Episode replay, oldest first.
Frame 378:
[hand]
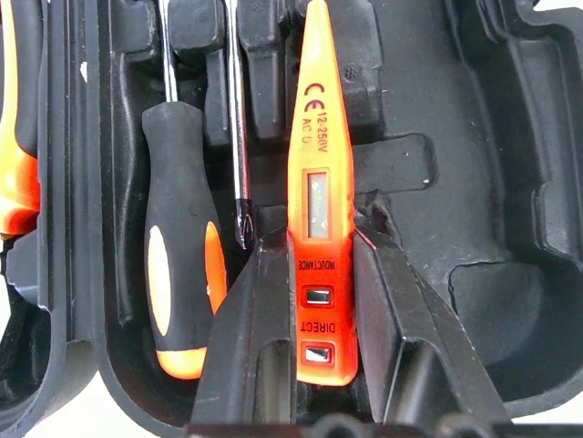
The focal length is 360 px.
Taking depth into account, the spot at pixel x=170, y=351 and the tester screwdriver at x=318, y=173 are 0.062 m apart.
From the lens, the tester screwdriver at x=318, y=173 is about 0.092 m away.
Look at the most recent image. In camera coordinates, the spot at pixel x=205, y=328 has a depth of 0.096 m.
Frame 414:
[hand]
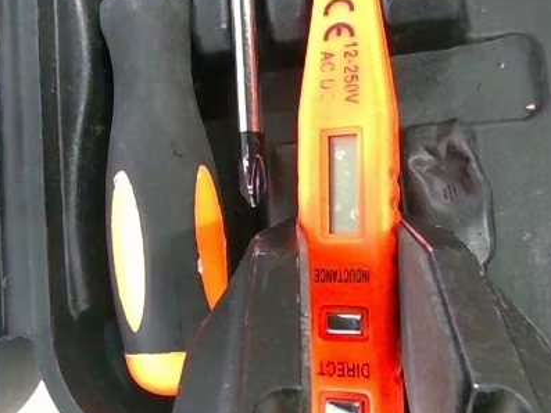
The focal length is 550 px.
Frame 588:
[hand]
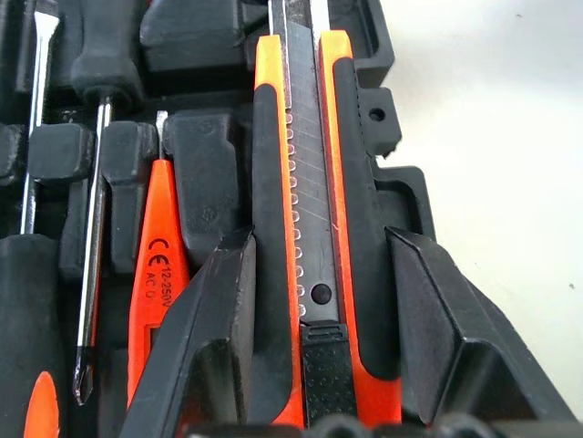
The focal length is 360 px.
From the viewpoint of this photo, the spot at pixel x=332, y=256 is 0.092 m away.
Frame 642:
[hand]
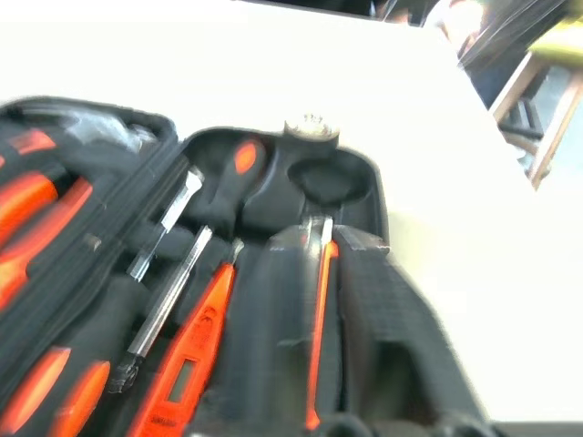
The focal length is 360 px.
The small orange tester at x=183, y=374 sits 0.121 m from the camera.
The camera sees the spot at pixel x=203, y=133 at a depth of 0.236 m.
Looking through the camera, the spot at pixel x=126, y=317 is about 0.147 m away.
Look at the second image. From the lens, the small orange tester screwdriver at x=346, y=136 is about 0.094 m away.
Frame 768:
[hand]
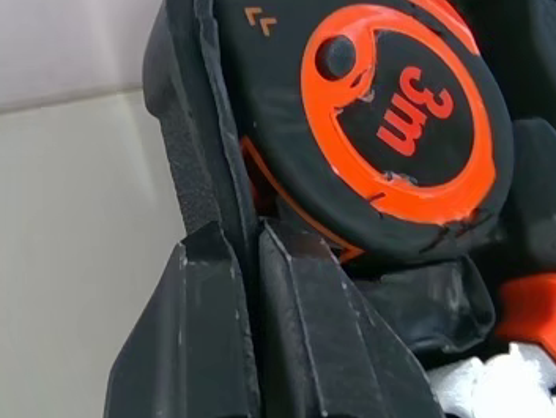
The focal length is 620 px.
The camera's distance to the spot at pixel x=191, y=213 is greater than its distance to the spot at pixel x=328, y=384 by 0.043 m.
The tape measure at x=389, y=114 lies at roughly 0.111 m from the camera.
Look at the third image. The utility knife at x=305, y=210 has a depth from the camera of 0.096 m.
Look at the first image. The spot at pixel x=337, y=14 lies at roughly 0.106 m from the camera.
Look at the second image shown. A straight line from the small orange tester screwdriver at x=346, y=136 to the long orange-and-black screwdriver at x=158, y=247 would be 0.040 m long.
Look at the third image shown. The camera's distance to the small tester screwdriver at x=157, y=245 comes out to 0.102 m.
